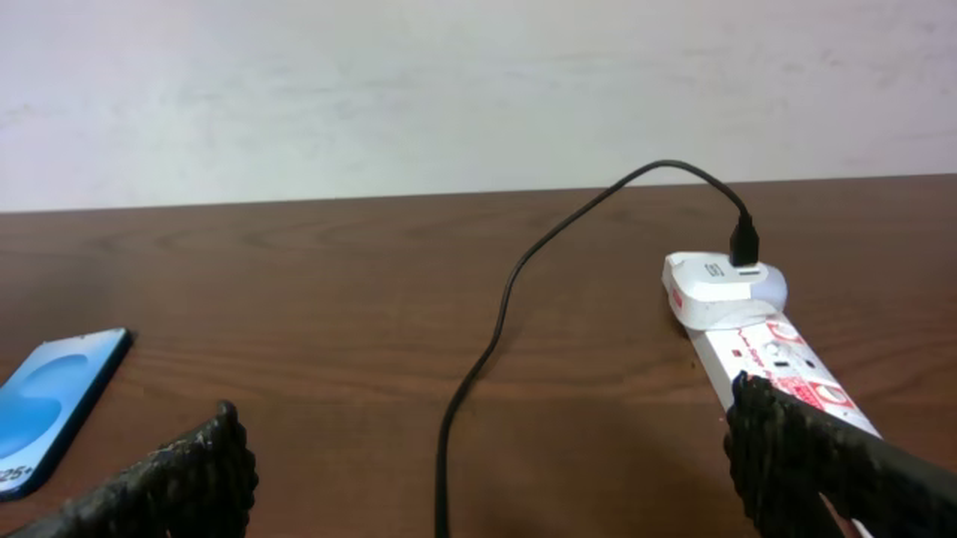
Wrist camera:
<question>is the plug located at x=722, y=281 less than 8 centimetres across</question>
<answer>yes</answer>
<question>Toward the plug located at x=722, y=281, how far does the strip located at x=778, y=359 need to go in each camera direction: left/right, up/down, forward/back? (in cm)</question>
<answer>2 centimetres to the left, 5 centimetres up and 2 centimetres forward</answer>
